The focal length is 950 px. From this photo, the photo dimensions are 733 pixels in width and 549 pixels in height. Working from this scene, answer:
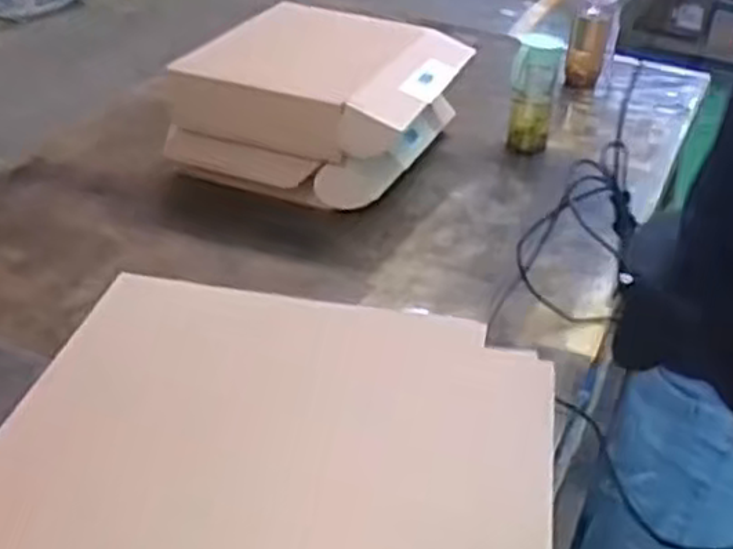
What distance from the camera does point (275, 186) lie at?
49.48 inches

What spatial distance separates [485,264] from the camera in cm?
120.4

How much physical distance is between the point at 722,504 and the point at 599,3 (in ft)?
3.54

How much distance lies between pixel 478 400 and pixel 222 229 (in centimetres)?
59.1

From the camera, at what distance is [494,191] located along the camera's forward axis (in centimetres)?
133.1

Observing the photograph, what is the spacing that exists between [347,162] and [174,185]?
242 millimetres

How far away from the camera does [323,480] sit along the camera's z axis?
0.74 m

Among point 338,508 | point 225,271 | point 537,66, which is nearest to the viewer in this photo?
point 338,508

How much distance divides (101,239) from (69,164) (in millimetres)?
244

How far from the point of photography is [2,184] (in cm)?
126.2

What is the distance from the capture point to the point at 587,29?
66.87 inches

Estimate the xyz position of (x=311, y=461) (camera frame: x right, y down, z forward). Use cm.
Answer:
(-4.2, 14.6, 74.0)

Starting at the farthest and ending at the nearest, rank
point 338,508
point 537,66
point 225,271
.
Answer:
point 537,66 → point 225,271 → point 338,508

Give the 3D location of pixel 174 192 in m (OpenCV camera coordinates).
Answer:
(-0.252, -0.108, 1.285)

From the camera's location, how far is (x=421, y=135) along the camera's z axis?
142.3 cm

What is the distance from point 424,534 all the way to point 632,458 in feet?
1.01

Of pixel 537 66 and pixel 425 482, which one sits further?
pixel 537 66

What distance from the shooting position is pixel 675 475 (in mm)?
892

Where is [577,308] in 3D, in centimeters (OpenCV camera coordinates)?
(25.3, 4.0, 111.3)

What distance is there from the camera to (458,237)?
1219mm

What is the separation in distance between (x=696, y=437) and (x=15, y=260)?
2.725 ft

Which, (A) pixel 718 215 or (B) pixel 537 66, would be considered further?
(B) pixel 537 66
